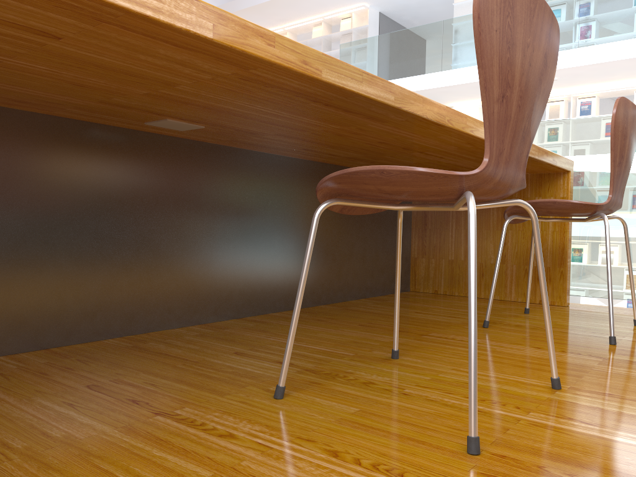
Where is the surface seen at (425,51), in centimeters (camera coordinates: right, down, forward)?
(157, -275, 807)

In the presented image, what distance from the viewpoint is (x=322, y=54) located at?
3.11 ft

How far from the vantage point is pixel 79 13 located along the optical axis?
67cm

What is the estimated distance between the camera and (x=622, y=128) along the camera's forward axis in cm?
157

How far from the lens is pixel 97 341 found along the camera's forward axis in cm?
141

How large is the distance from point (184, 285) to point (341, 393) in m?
0.77

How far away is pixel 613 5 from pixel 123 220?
704 centimetres

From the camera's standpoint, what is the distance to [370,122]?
1.31 metres

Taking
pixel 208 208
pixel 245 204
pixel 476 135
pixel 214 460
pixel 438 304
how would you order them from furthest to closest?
pixel 438 304 → pixel 245 204 → pixel 208 208 → pixel 476 135 → pixel 214 460

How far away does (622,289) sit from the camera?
89.6 inches

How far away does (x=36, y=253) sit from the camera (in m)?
1.29

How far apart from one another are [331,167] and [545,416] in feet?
4.70

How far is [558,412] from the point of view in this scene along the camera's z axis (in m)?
0.93

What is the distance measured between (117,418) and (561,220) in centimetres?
147

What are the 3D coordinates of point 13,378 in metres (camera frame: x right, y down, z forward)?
(-0.59, 0.27, 1.06)

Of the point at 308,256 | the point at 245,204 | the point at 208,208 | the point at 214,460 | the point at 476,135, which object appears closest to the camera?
the point at 214,460

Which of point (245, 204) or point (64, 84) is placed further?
point (245, 204)

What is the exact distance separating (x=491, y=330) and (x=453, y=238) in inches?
36.5

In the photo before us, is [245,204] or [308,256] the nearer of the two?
[308,256]

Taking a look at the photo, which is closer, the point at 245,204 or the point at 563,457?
the point at 563,457

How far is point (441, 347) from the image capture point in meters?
1.43

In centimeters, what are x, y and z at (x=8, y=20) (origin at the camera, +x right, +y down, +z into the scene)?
(-39, -28, 70)

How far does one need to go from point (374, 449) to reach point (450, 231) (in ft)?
6.34
